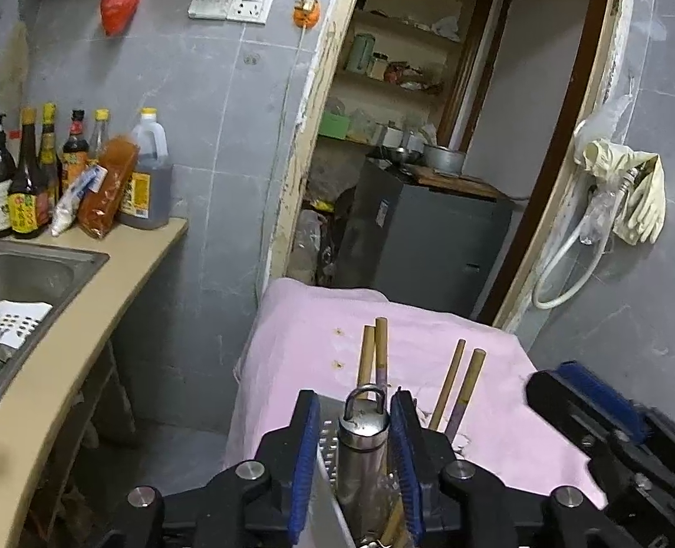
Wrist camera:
Please report how much more distance separates the camera from the spot at (x=540, y=197) than from the spot at (x=131, y=157).
335 mm
Please report how much more distance separates the camera from the spot at (x=323, y=126) than from the spot at (x=580, y=445).
1711 mm
Please report how much more distance separates the camera from the spot at (x=397, y=239) than from the spot at (x=135, y=338).
352 mm
What depth does the camera see the spot at (x=545, y=288) at?
962 mm
If you stretched a string from the spot at (x=131, y=157) straight to the spot at (x=580, y=445), how long would it be?
769 mm
